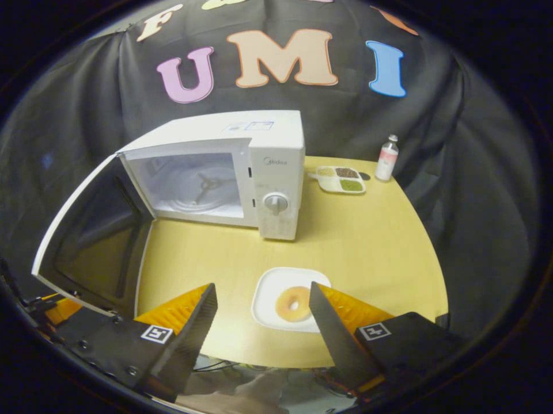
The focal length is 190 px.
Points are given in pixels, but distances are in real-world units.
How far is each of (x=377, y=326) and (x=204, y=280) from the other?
349mm

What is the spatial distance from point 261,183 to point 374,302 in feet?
1.10

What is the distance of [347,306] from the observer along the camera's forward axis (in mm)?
101

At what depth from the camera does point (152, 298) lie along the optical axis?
0.925 feet

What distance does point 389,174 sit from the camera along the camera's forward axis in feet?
1.83

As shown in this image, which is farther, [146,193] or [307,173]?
[307,173]

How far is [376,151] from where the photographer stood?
2.164 ft

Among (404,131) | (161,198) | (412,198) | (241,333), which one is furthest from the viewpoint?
(412,198)

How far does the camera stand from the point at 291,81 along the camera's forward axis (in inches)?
19.57

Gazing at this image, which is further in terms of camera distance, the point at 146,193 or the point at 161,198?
the point at 161,198

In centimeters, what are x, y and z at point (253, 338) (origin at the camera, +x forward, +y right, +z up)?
(23.8, -3.3, -25.7)

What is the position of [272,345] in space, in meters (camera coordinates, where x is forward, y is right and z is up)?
(0.227, -0.001, -0.266)

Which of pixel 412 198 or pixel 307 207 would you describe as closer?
pixel 307 207

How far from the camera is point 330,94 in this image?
1.692ft

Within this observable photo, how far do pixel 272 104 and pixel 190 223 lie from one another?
1.775 ft

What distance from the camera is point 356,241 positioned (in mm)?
400

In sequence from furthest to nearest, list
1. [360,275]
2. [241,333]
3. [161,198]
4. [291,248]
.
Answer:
[161,198] > [291,248] > [360,275] > [241,333]

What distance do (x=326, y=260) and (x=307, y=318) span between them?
5.72 inches

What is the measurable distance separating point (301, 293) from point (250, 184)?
0.25 metres

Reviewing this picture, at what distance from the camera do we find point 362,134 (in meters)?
0.62

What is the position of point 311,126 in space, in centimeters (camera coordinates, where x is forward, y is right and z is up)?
(62.8, 13.7, 34.7)

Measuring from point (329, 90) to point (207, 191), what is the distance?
0.57 meters

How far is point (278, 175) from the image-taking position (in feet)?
0.93
